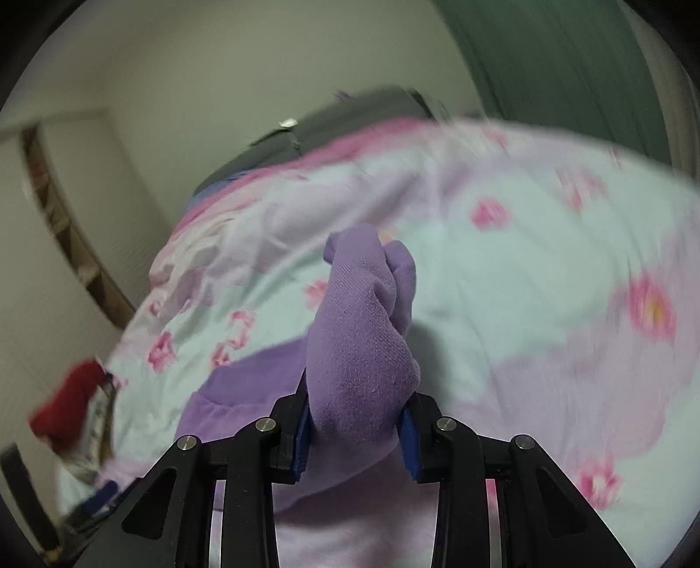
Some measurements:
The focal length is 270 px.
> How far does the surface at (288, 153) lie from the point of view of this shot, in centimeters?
159.8 centimeters
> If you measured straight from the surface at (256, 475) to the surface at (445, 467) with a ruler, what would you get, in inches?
2.0 inches
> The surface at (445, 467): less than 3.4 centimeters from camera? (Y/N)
N
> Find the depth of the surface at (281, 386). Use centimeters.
24.2 centimeters
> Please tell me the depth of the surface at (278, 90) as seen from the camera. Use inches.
61.2 inches
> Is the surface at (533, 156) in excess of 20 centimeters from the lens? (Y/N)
Y
